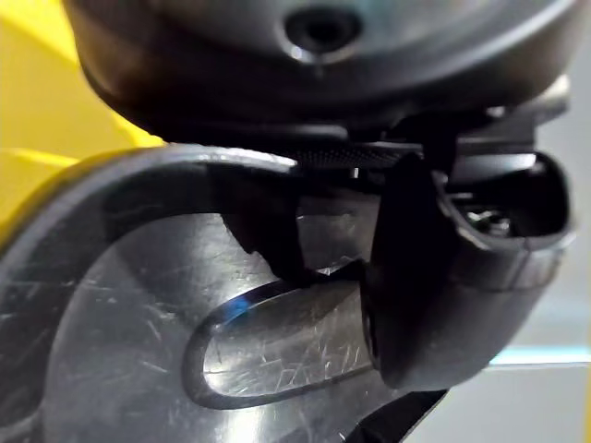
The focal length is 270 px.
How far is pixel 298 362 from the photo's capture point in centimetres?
10.0

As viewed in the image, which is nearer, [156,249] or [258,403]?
[156,249]

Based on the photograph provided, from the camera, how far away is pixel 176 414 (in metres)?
0.079

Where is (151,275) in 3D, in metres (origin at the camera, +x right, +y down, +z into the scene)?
(-0.038, 0.009, 0.067)

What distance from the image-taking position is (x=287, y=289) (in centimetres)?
9.0

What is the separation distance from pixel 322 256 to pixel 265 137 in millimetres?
46

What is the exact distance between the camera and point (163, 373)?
0.245 ft

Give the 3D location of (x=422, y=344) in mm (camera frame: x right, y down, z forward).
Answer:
(26, 24, 62)

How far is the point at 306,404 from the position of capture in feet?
0.351

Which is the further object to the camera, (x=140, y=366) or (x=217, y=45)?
(x=140, y=366)

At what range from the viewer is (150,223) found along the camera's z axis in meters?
0.062

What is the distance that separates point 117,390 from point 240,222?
1.95 inches

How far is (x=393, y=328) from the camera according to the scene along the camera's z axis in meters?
0.068

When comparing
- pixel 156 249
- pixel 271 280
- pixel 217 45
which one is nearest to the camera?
pixel 217 45

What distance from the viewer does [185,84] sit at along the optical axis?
48 mm

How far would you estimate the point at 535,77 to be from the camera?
0.044 m

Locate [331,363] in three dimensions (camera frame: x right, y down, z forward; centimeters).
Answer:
(0.9, 4.8, 10.6)

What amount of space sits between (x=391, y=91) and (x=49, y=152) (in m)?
0.143

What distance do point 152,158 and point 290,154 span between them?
2.8 centimetres

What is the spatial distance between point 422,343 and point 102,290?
7.2cm

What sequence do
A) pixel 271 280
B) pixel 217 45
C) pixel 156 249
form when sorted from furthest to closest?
pixel 271 280
pixel 156 249
pixel 217 45

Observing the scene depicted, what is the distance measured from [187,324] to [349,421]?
0.082 metres

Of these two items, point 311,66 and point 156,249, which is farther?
point 156,249
